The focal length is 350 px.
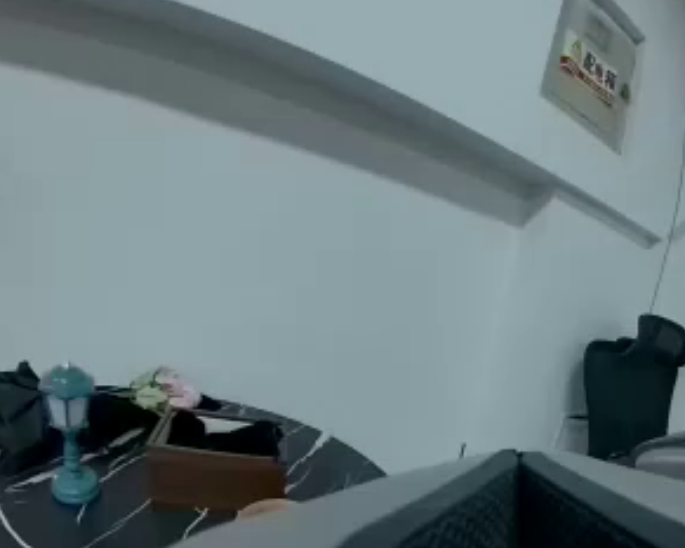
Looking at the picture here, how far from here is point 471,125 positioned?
0.77 metres

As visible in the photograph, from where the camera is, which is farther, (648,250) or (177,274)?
(648,250)

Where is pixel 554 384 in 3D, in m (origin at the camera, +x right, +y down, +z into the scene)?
(0.701, 0.399, 1.039)

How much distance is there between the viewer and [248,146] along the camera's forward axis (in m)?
0.82

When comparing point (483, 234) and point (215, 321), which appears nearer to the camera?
point (215, 321)

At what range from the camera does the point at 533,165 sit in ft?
2.77

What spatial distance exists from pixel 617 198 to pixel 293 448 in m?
1.20

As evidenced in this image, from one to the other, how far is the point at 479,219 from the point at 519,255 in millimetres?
186

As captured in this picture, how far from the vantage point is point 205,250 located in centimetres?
82.2

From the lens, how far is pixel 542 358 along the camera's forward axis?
1.02m

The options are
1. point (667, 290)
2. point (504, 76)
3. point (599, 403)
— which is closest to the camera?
point (504, 76)

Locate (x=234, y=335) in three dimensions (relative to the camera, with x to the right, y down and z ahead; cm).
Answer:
(-24.8, 13.5, 85.8)

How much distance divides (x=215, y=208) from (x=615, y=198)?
3.825ft

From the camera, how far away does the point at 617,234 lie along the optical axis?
3.324 feet

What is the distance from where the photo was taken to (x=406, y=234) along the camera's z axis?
0.93 meters

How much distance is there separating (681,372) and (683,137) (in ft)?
3.47

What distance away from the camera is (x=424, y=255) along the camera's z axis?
3.124 ft

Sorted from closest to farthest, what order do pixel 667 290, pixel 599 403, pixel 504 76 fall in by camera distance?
1. pixel 504 76
2. pixel 599 403
3. pixel 667 290

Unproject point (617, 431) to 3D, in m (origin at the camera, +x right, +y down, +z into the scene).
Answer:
(0.865, 0.556, 0.869)

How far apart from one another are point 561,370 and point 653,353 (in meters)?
0.34

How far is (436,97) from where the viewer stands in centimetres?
74.2

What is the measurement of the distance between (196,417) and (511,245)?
925mm
